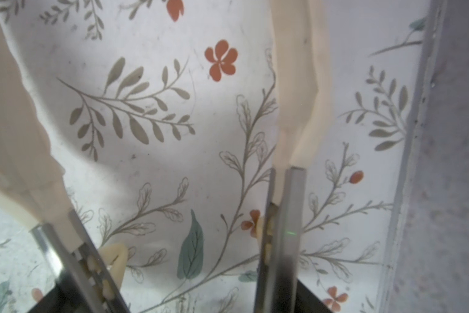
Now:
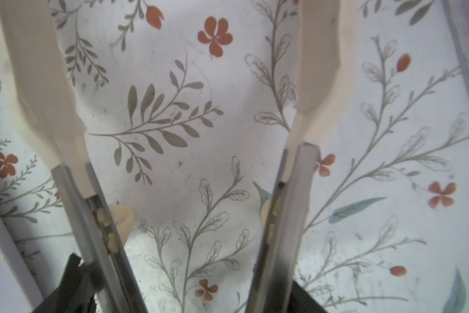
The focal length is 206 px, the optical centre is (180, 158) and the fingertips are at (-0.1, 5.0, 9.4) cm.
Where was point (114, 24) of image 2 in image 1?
out of view
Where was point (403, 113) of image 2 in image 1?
[337, 217]
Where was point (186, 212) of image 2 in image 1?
[117, 205]
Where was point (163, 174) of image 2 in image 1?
[112, 158]
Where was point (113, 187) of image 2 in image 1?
[57, 143]
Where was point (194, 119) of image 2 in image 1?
[165, 123]
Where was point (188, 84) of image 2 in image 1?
[176, 89]
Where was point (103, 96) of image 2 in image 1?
[89, 49]
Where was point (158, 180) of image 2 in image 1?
[104, 161]
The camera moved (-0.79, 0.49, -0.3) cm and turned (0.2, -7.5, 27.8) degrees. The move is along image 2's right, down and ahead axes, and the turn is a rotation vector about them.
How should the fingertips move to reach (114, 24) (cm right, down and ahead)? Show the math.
In image 1: out of view, so can't triangulate
Estimated depth: about 10.3 cm
Right of the camera: about -3.3 cm
Down from the camera: about -6.3 cm
Offset = (right, down, depth) - fingertips = (-3.3, -6.3, 10.3) - (-0.1, 5.0, 9.4) = (-3.2, -11.3, 0.9) cm
Between the fingers? no
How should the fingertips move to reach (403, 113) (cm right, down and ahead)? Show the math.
In image 1: (337, 217)
Lens distortion: small, but non-square pixels can throw off triangulation
Estimated depth: about 10.1 cm
Right of the camera = (x - centre x) * depth / focal length = (403 - 180) * 10.1 / 206 = 10.9 cm
Down from the camera = (y - centre y) * depth / focal length = (113 - 158) * 10.1 / 206 = -2.2 cm
Offset = (right, down, depth) - fingertips = (10.9, -2.2, 10.1) - (-0.1, 5.0, 9.4) = (11.0, -7.2, 0.7) cm
Between the fingers? no
